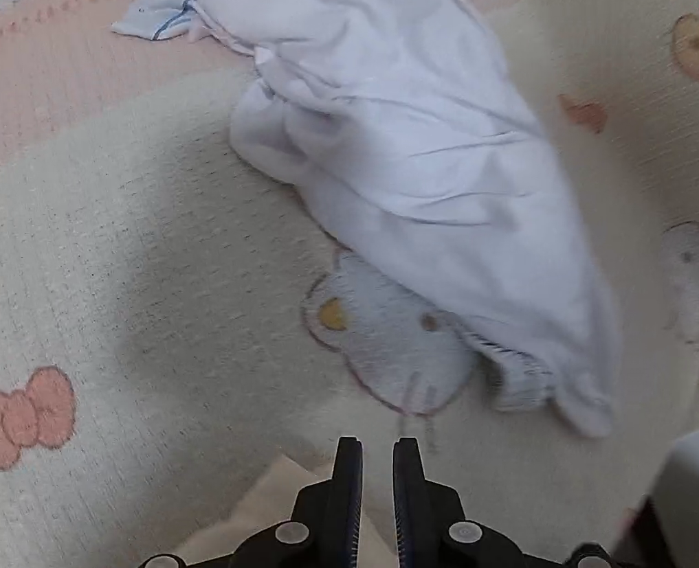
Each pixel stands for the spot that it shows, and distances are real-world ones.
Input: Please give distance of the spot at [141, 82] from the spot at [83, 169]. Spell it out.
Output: seventy-five millimetres
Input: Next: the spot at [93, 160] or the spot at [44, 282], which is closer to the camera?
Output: the spot at [44, 282]
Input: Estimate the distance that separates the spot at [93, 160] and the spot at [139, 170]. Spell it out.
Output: thirty-five millimetres
